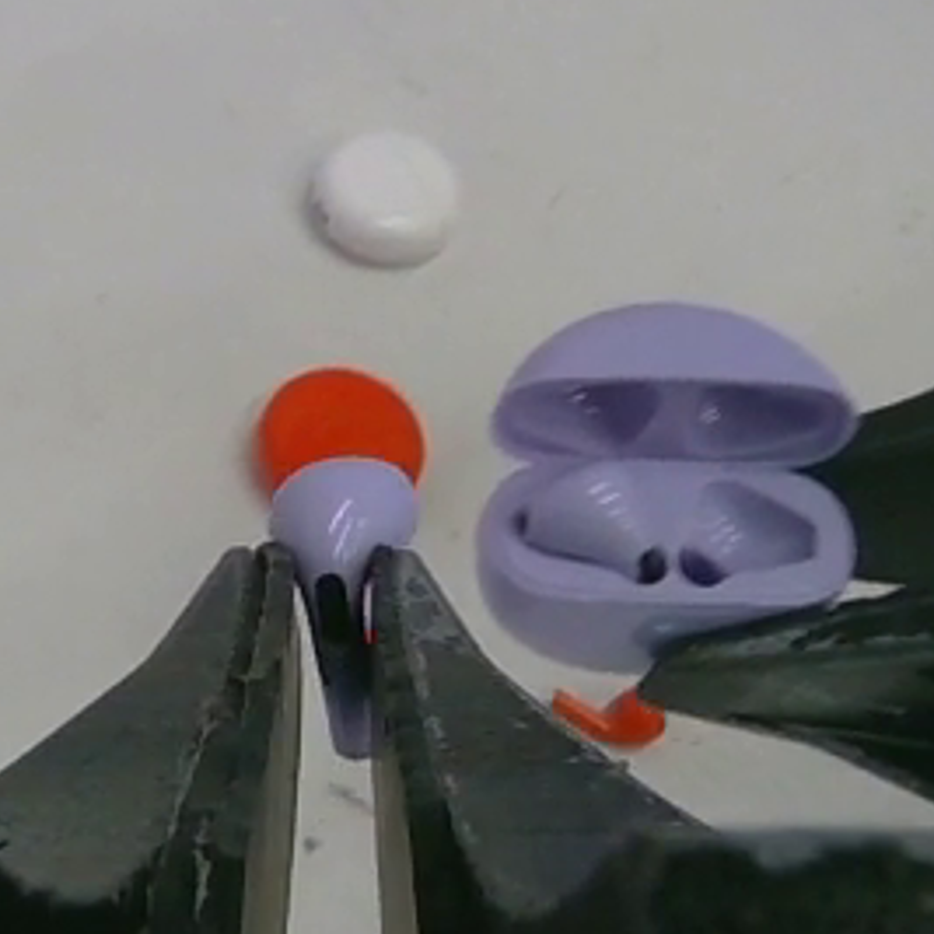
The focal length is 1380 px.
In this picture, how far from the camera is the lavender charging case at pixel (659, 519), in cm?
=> 18
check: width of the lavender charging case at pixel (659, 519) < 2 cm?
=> no
